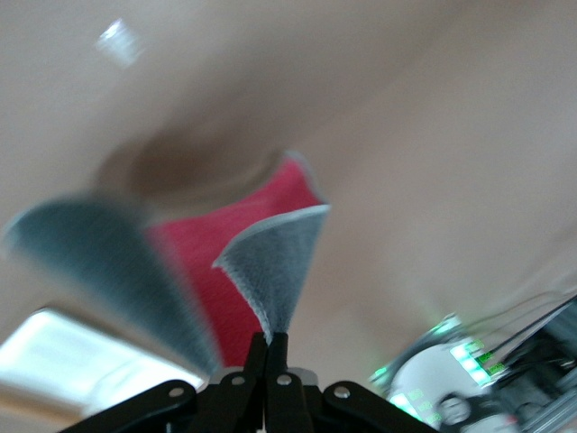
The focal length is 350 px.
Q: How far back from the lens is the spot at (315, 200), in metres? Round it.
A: 0.45 metres.
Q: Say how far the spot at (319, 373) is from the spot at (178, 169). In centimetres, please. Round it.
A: 43 centimetres.
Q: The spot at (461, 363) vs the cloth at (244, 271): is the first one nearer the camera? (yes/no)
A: No.
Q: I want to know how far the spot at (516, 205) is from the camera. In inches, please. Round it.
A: 22 inches.
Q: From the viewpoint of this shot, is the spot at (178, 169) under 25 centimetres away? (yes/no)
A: No.
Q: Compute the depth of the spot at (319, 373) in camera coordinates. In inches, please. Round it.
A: 24 inches.
